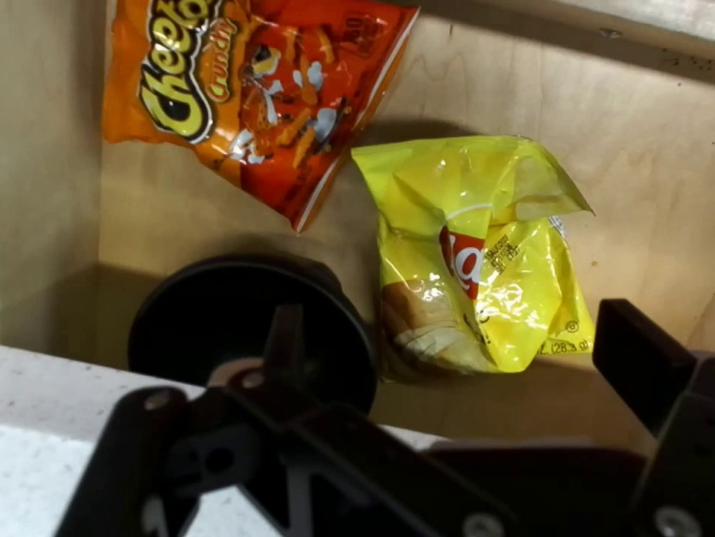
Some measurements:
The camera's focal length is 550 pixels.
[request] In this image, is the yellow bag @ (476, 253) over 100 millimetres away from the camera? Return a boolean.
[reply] true
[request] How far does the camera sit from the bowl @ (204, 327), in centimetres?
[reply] 25.5 centimetres
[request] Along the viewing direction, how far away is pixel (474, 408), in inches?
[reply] 13.2 inches
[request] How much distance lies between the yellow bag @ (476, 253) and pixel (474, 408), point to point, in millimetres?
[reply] 118 millimetres
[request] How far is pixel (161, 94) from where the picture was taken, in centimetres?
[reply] 23.3 centimetres
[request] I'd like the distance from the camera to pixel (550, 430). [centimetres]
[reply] 34.1 centimetres
